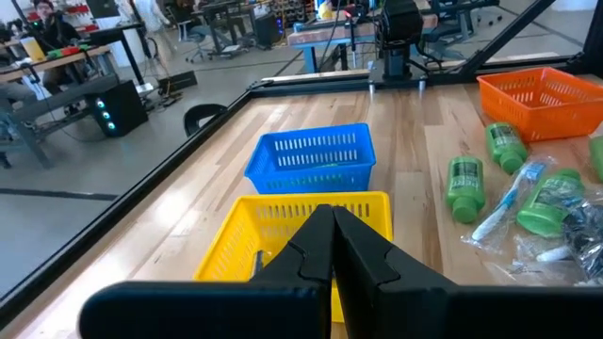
Question: how far is it pixel [415, 273] to the long thin packet seen at [510, 203]
Answer: 13.1 inches

Question: how far is it pixel [503, 123] to pixel [24, 183]
Answer: 140.3 inches

Question: how far is it pixel [477, 139] to pixel [175, 174]
Answer: 19.4 inches

Question: how far is it pixel [381, 104] to pixel [527, 266]
Answer: 17.7 inches

Question: checking depth order, pixel [175, 174] or pixel [527, 266] nearer the camera?
Answer: pixel [527, 266]

Question: How far away does the long thin packet seen at [510, 203] sit from the point where this was shot?
Answer: 12.8 inches

Question: Could you estimate how far pixel [381, 104] is from the camera?
Answer: 25.6 inches

Question: what depth is pixel [24, 183] at
Answer: 105.4 inches

